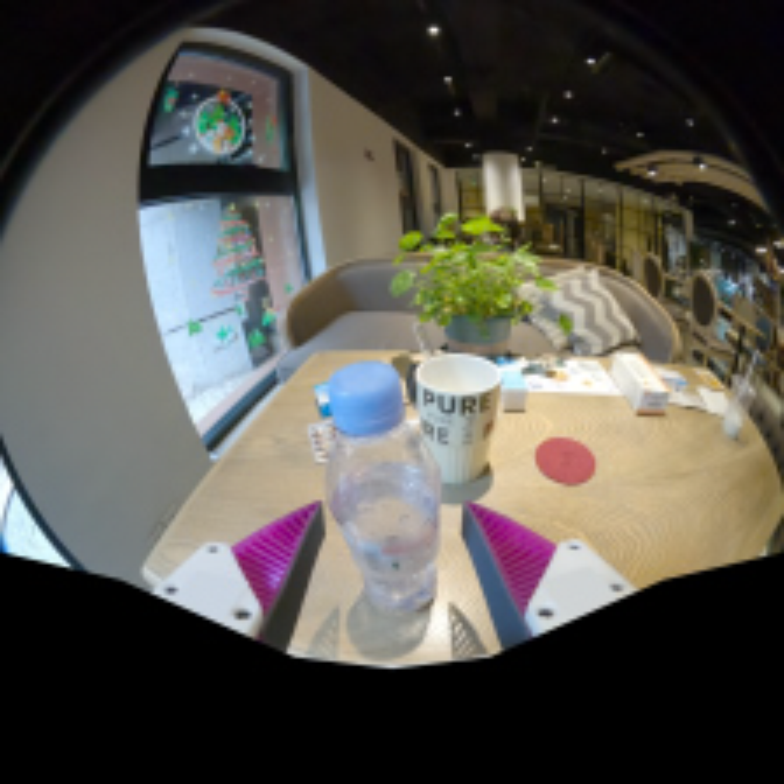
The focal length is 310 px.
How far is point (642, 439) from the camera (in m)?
0.356
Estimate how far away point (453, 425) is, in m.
0.298
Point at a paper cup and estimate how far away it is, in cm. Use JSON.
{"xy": [456, 418], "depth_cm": 29.3}
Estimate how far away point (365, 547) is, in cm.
14.3
